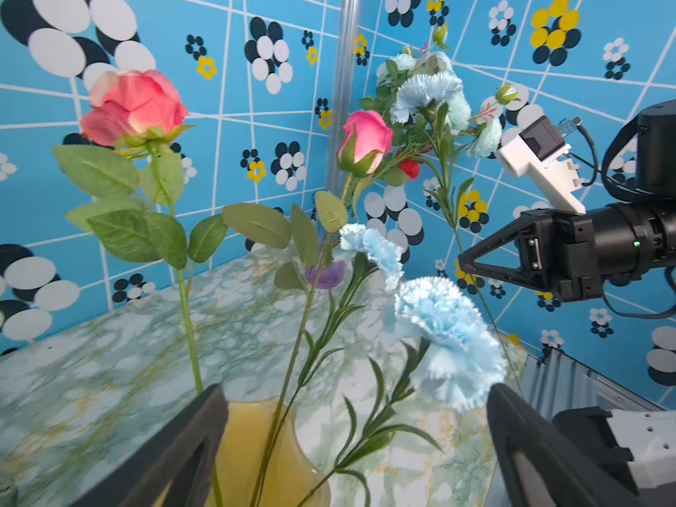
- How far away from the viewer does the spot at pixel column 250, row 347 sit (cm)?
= 58.4
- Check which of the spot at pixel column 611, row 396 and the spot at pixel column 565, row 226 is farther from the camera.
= spot at pixel column 611, row 396
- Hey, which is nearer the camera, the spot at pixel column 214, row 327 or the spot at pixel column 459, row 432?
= spot at pixel column 459, row 432
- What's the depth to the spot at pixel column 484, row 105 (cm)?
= 57.9
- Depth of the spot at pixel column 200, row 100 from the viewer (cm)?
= 56.3
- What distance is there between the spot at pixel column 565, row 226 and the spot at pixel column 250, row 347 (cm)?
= 54.5
